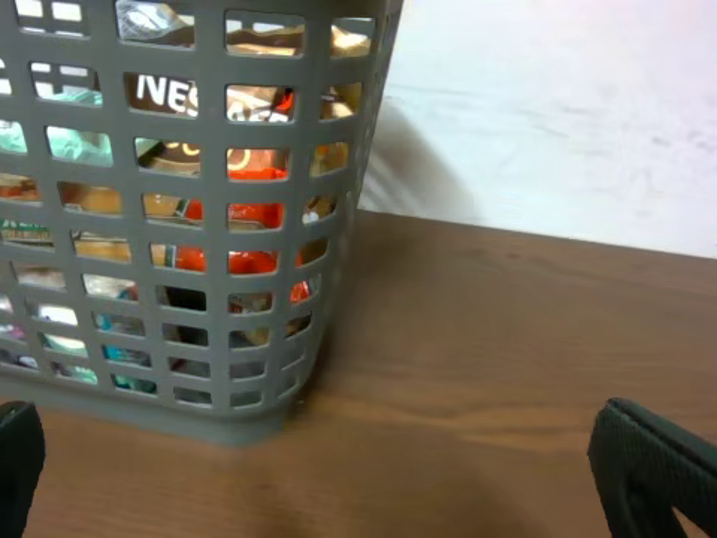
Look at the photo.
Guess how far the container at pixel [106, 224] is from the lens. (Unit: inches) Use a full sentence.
In this image, the depth of the container at pixel [106, 224] is roughly 7.6 inches.
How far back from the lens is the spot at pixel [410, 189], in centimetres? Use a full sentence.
The camera is separated from the spot at pixel [410, 189] by 62.5 centimetres.
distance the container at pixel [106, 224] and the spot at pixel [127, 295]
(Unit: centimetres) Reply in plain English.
Straight-line distance, the container at pixel [106, 224] to the spot at pixel [127, 295]: 4.5 centimetres.
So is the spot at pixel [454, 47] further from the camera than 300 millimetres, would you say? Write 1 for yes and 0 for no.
1
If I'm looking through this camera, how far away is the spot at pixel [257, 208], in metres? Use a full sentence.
The camera is separated from the spot at pixel [257, 208] by 0.201 metres.
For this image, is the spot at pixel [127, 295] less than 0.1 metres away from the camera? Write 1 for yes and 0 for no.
0
